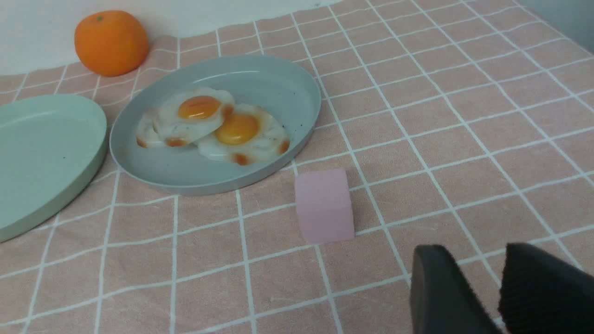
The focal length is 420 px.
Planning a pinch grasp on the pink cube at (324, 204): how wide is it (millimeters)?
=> Around 35 millimeters across.
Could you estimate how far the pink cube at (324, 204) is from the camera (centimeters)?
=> The pink cube at (324, 204) sits about 26.5 centimeters away.
